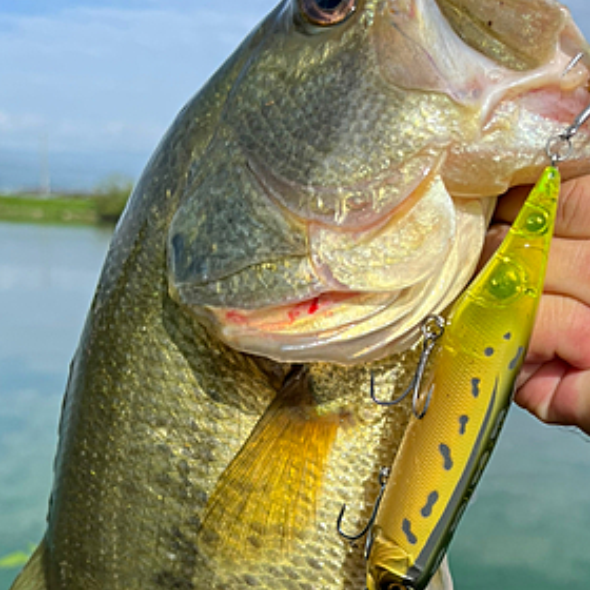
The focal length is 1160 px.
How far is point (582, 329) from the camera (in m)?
0.34
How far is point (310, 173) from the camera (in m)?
0.29
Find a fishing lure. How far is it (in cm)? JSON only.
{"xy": [464, 395], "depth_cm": 28.2}
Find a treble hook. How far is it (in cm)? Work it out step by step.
Pixel: (420, 369)
Opposite edges: (395, 405), (441, 317)
Apparent size = √((441 - 395)² + (405 - 317)²) = 99 px
Actual size ≈ 2.5 cm
Depth = focal length · actual size / apparent size = 1160 · 2.5 / 99 = 29.3 cm
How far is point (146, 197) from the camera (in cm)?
32.1
